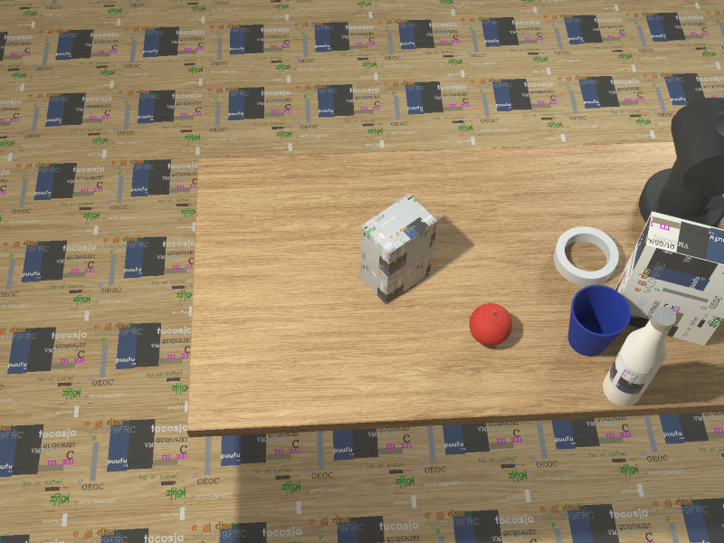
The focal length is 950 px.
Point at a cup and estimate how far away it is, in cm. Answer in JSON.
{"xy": [596, 318], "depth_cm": 151.9}
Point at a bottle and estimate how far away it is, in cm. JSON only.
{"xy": [639, 359], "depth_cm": 134.0}
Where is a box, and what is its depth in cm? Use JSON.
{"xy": [677, 276], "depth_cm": 139.0}
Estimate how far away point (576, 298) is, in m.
1.461
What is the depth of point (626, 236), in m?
1.627
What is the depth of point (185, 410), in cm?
217.1
